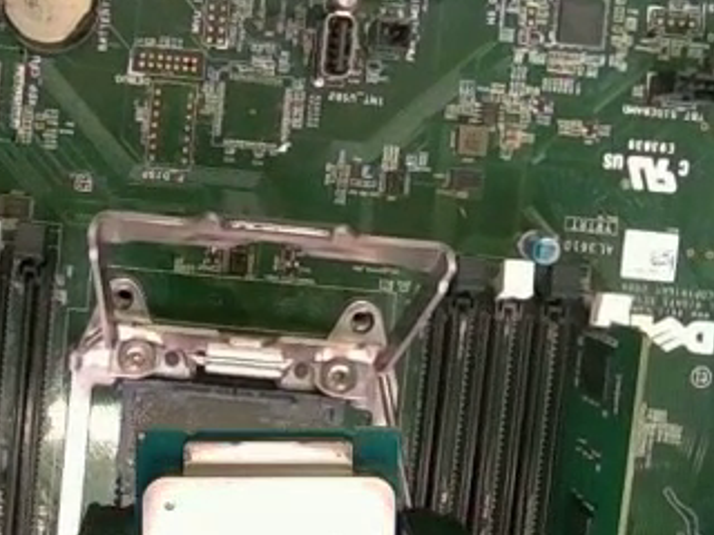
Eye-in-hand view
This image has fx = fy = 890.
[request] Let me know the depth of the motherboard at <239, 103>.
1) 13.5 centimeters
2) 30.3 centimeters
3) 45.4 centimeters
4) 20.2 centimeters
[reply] 4) 20.2 centimeters
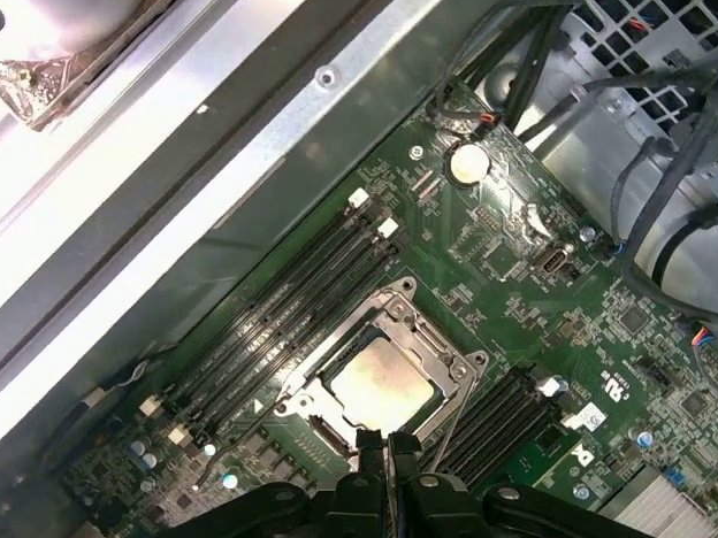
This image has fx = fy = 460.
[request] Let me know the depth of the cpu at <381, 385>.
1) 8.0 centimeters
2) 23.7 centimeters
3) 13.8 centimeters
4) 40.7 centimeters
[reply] 2) 23.7 centimeters
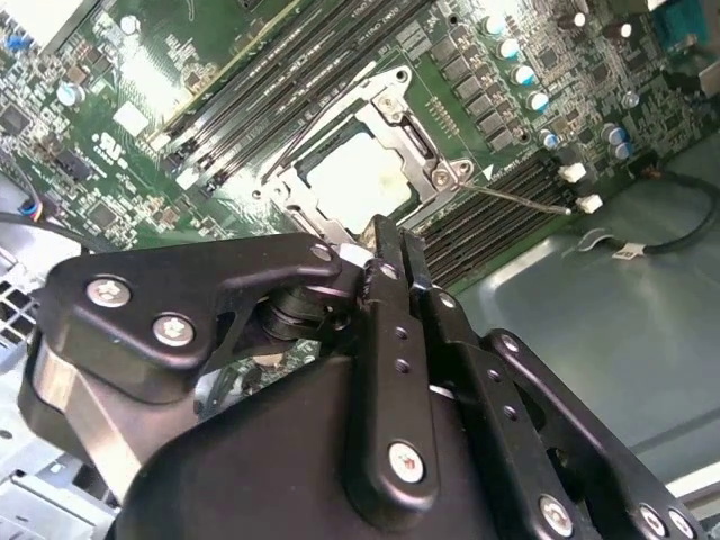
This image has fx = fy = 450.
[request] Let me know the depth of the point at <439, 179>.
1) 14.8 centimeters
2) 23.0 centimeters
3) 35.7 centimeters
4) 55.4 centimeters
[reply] 2) 23.0 centimeters
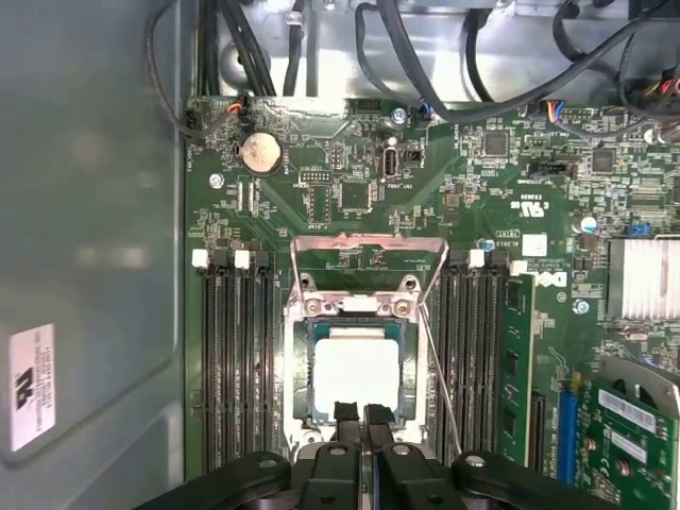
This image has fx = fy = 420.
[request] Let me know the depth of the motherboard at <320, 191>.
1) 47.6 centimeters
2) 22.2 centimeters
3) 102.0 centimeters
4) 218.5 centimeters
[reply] 2) 22.2 centimeters
